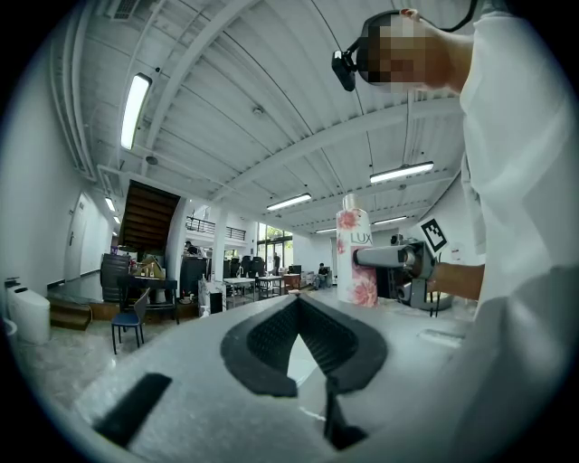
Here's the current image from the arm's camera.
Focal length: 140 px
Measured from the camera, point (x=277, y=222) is 4.9 m away.
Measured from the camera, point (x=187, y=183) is 2.5 m away.
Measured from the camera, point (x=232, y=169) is 2.3 m away.
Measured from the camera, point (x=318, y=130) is 1.6 m away.
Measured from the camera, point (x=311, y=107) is 1.3 m away.
